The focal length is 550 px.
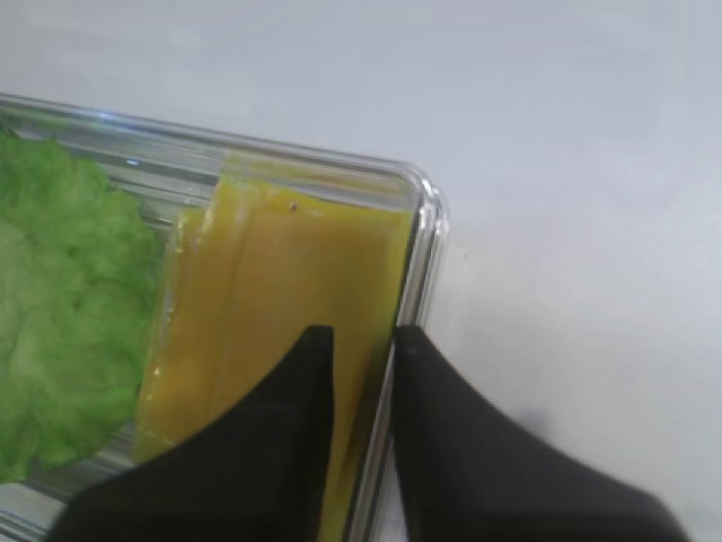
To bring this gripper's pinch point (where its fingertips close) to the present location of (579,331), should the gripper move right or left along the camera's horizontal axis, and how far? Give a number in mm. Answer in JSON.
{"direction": "right", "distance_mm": 68}

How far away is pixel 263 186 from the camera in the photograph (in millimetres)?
167

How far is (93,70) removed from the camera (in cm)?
22.7

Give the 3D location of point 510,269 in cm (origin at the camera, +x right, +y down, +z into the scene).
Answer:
(4.8, 0.5, 18.1)

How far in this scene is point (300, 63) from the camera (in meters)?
0.20

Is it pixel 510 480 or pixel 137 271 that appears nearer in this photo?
pixel 510 480

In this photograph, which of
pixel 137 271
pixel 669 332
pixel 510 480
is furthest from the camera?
pixel 137 271

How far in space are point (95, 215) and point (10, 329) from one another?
2.01 inches

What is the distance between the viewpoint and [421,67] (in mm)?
191

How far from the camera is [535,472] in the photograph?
6.3 centimetres

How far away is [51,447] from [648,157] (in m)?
0.22

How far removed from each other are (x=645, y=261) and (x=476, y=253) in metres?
0.05

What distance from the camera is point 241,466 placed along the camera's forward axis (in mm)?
63

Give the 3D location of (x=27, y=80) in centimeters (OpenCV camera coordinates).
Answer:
(-14.3, -7.4, 23.6)

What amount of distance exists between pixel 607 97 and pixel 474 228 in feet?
0.19

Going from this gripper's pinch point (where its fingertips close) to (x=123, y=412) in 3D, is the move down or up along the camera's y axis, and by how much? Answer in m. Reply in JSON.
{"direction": "down", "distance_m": 0.021}

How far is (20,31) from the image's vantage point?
240mm

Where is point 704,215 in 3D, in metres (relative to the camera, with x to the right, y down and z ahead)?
(0.102, -0.012, 0.166)

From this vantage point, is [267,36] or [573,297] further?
[267,36]

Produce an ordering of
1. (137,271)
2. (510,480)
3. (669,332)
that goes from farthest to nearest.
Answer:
1. (137,271)
2. (669,332)
3. (510,480)

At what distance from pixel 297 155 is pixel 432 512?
0.15 m

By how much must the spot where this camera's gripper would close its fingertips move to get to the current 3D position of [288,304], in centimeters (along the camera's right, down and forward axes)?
(-2.1, -1.9, 3.5)

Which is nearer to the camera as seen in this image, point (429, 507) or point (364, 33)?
point (429, 507)

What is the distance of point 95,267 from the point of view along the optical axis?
0.623 feet

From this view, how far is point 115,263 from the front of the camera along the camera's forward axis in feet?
0.62

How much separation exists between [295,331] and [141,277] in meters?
0.07

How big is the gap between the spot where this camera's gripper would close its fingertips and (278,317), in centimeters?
4.6
